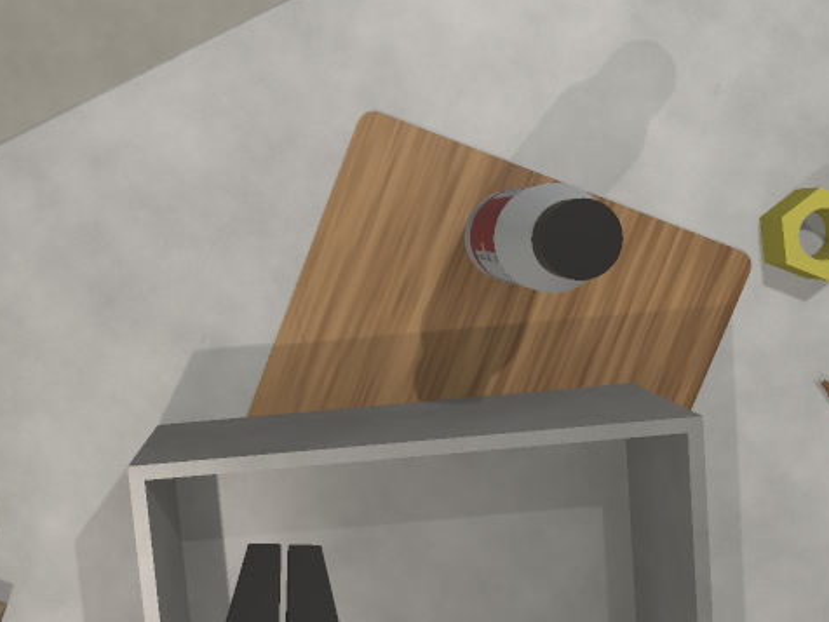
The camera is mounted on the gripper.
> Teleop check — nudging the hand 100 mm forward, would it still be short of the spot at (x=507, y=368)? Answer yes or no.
yes
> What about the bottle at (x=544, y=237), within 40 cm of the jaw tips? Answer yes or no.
yes
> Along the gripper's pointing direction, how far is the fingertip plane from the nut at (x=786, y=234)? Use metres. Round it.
0.28 m ahead.
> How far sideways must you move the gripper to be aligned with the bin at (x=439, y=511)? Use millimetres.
It comes to 75 mm to the right.
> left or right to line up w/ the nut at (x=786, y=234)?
Right, judging by the image.
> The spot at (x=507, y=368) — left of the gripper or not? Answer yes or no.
no
